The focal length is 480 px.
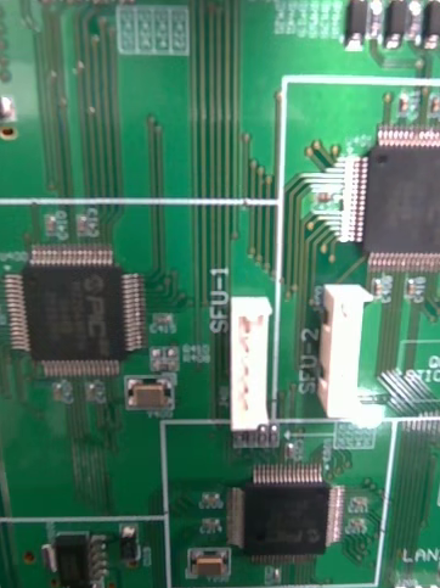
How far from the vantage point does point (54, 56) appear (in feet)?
0.144

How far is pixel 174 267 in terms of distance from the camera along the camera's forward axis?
4.8 cm

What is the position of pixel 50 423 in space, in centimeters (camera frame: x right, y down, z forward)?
(-1.9, 1.4, 5.2)

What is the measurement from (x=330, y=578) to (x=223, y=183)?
0.049 metres

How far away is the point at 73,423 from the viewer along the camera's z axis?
52mm

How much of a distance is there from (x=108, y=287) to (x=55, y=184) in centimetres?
1.1

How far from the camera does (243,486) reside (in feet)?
0.176

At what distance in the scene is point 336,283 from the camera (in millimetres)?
49

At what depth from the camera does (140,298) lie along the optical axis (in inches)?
1.93

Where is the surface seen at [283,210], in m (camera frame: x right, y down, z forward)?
(0.006, -0.008, 0.047)

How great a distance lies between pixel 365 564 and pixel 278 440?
0.069ft

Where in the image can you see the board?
(135, 115)

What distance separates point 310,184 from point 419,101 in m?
0.012

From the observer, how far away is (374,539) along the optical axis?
5.6 centimetres

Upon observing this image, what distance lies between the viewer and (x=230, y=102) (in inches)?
1.76
